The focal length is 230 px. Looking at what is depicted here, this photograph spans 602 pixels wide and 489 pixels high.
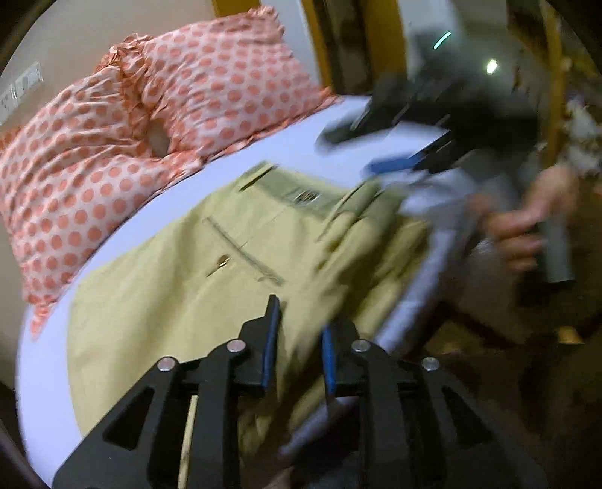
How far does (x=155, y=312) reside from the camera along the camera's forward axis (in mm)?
152

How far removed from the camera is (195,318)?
0.482ft

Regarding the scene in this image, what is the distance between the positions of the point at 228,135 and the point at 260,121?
0.080 metres

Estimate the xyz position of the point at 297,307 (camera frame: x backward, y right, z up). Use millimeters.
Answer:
(-112, -1, -30)

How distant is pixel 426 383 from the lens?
5.5 centimetres

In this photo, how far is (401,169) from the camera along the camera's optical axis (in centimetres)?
21.6

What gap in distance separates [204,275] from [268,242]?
6.0cm

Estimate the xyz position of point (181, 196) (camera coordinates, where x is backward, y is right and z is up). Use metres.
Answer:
(-0.344, -0.198, 0.083)

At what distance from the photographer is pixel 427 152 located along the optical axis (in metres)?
0.187

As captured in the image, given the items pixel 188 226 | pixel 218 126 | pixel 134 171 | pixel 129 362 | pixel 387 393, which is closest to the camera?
pixel 387 393

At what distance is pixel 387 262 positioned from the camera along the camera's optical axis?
0.485 feet

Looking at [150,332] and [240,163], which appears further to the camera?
[240,163]

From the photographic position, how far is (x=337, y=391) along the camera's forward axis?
0.065 m

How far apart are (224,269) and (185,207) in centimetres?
18.9

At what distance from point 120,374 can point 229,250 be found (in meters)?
0.140

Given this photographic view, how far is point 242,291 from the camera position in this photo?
15.3 centimetres

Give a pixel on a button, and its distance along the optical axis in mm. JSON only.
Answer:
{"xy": [220, 261], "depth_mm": 186}

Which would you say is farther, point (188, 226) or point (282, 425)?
point (188, 226)
